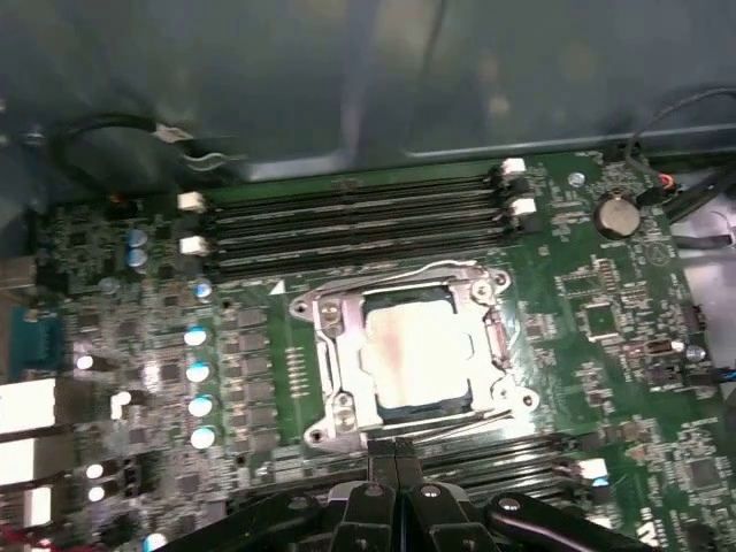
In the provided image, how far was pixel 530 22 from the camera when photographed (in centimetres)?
14.5

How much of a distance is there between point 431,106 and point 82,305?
0.561 ft

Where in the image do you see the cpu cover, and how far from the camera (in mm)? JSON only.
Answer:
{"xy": [497, 345], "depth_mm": 203}

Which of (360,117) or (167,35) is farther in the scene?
(360,117)

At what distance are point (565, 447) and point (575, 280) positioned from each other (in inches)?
3.08

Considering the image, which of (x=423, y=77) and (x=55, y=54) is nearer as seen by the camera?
(x=55, y=54)

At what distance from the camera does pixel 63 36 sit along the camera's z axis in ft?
0.413

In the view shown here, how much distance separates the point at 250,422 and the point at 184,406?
0.029 metres

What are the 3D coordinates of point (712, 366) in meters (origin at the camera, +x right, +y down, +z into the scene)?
(0.164, 0.040, 0.213)

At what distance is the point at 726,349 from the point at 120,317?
0.968ft

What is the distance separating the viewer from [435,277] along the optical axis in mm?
210

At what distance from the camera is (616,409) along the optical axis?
0.675 ft

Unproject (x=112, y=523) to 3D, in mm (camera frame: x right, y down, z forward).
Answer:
(-95, 91, 168)

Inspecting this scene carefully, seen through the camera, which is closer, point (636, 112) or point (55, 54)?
point (55, 54)

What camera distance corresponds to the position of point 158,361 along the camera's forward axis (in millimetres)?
194

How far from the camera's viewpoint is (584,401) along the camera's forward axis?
0.205 m

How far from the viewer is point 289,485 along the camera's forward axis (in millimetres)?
186

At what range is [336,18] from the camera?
0.134 m
